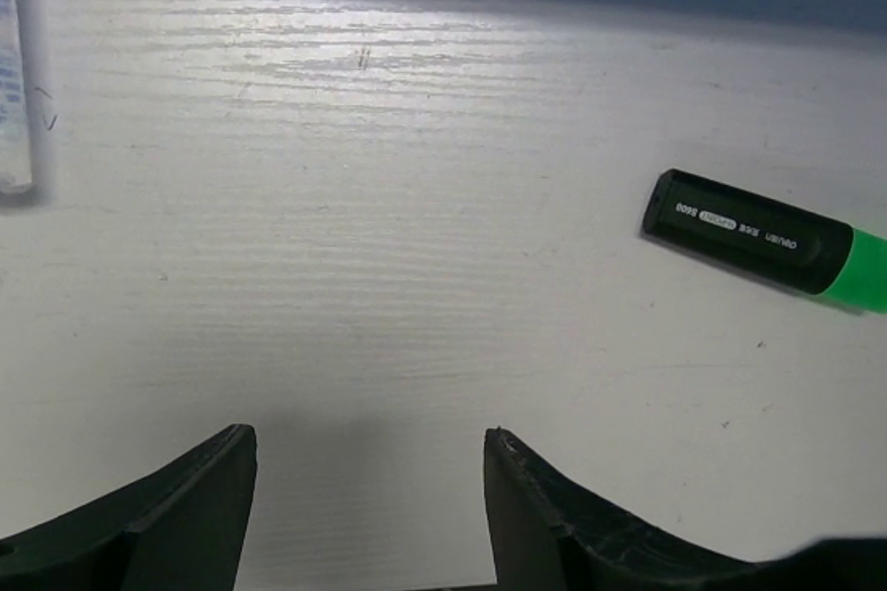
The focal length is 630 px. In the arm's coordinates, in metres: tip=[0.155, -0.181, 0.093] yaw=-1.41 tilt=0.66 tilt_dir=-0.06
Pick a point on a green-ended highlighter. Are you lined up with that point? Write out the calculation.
Green-ended highlighter: at (776, 242)
Where the gripper would land if it went straight down: (337, 360)
Offset right in the image ≈ 0.157 m
Offset up in the image ≈ 0.042 m
Image right, in the arm's axes = (cos(yaw), sin(yaw)) = (cos(-1.41), sin(-1.41)) = (0.160, -0.987)
Image up, in the arm's axes = (-sin(yaw), cos(yaw)) = (0.987, 0.160)
Move = offset right · image right + offset up · image up = 0.157 · (0.160, -0.987) + 0.042 · (0.987, 0.160) = (0.067, -0.148) m
New position = tip + move = (0.155, -0.181) + (0.067, -0.148) = (0.222, -0.329) m
Length of the move = √(0.067² + (-0.148)²) = 0.162 m
Lined up (within 0.02 m)? 0.162 ≥ 0.02, so no
